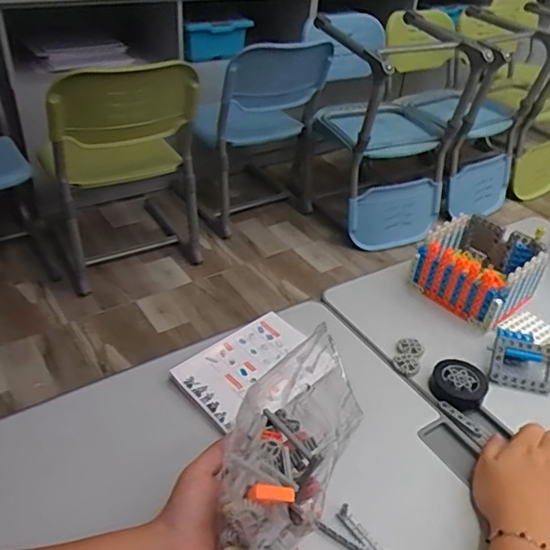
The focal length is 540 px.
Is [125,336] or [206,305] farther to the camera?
[206,305]

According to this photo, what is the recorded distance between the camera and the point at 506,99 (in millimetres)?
2195

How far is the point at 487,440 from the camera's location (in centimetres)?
53.8

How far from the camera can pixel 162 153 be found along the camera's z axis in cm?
152.6

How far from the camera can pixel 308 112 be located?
180.4 cm

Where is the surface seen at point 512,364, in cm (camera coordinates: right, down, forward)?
(27.5, 10.4, 62.1)

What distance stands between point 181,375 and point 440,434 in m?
0.275

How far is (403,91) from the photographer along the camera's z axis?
2265 mm

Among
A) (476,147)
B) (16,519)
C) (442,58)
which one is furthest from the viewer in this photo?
(476,147)

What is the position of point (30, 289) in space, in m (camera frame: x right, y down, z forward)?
(-0.722, 0.043, 1.583)

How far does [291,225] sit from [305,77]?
1.727 ft

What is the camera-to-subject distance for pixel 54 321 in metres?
1.490

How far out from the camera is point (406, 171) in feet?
7.337

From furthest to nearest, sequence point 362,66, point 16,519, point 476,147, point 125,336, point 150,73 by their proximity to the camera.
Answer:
point 476,147
point 362,66
point 125,336
point 150,73
point 16,519

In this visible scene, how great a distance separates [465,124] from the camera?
180.7 cm

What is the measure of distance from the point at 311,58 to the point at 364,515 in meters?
1.453

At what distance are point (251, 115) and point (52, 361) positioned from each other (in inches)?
37.80

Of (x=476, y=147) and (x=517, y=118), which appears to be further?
(x=476, y=147)

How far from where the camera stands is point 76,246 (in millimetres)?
1556

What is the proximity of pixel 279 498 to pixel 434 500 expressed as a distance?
17.5 cm

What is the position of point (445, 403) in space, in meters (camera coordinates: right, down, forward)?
(0.182, 0.138, 0.574)

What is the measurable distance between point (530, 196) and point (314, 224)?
0.926 m
